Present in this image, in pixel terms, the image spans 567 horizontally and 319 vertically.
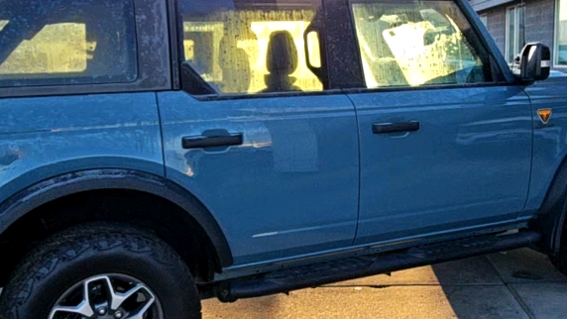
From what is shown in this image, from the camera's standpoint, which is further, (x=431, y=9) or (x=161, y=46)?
(x=431, y=9)

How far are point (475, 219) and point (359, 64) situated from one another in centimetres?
116

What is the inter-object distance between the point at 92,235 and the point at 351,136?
1.33 meters

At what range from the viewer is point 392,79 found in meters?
3.47

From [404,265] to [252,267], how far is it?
32.6 inches

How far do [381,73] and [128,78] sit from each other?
4.48 feet

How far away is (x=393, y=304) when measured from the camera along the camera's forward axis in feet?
13.0

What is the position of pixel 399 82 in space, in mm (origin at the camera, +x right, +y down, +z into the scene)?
(644, -424, 3486)

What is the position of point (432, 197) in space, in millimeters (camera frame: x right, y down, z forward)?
(820, 209, 3476)

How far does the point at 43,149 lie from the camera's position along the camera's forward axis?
8.69 feet

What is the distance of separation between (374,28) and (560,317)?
1.99 meters

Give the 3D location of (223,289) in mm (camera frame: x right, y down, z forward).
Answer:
(-300, 654, 3184)

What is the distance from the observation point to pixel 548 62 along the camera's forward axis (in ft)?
12.2

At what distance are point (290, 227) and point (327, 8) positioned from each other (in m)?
1.16

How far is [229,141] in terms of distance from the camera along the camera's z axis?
9.60 ft

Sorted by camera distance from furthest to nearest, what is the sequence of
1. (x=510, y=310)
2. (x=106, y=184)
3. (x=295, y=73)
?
(x=510, y=310) > (x=295, y=73) > (x=106, y=184)

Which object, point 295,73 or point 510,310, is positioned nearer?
point 295,73

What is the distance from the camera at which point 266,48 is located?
10.4 feet

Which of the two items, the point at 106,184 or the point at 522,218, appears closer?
the point at 106,184

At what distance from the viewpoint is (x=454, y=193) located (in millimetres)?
3536

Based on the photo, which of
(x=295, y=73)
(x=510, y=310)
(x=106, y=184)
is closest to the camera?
(x=106, y=184)

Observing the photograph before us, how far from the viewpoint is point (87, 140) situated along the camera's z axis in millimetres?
2714

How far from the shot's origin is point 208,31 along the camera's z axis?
3.07m
